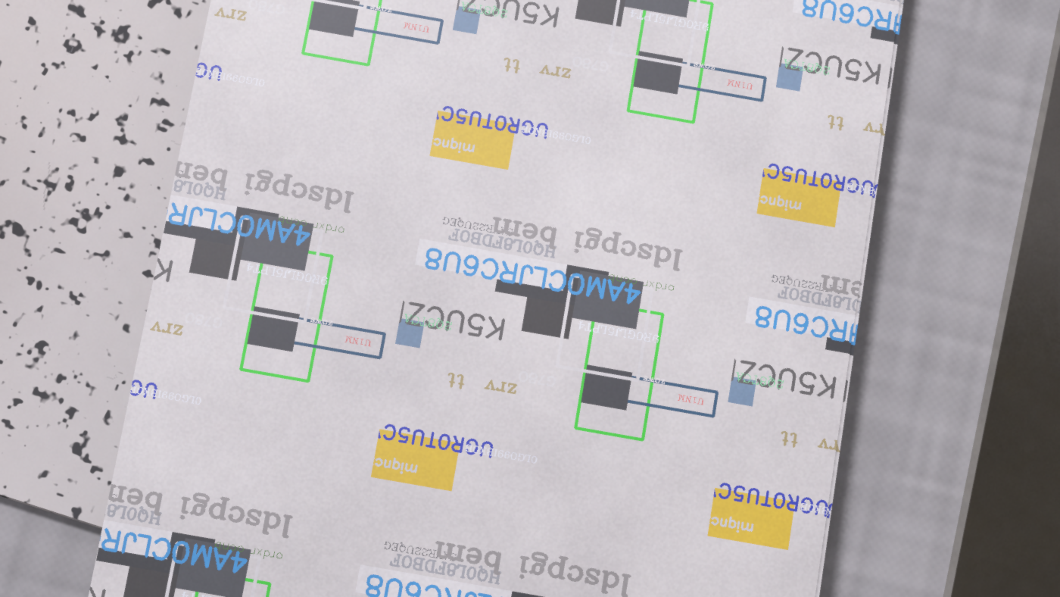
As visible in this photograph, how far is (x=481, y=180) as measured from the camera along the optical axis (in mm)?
686

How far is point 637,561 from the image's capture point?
2.184ft

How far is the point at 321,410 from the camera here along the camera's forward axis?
67.0cm

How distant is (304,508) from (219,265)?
5.7 centimetres

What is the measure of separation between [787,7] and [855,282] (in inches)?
2.56

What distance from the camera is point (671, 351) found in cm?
67.8

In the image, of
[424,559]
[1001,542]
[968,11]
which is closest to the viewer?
[424,559]

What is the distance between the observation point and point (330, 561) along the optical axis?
662 millimetres

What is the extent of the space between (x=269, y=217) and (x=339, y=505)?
66mm

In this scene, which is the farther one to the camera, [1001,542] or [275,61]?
[1001,542]

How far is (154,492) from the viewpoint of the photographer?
2.177ft

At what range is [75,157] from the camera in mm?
700

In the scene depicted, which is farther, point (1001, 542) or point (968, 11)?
point (1001, 542)

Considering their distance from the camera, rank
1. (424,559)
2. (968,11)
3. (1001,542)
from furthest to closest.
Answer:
(1001,542) → (968,11) → (424,559)

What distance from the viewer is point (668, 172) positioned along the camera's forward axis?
27.12 inches

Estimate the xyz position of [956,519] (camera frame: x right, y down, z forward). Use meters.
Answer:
(0.095, 0.049, 0.693)

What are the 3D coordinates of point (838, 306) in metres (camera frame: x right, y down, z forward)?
(0.067, 0.002, 0.683)

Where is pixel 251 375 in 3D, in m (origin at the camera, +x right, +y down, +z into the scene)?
(-0.060, 0.017, 0.671)

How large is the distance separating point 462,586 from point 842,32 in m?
0.152

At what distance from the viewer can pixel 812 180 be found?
0.690m

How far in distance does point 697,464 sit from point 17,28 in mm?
184

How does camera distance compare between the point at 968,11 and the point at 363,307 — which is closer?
the point at 363,307

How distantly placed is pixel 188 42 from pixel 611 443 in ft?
0.443
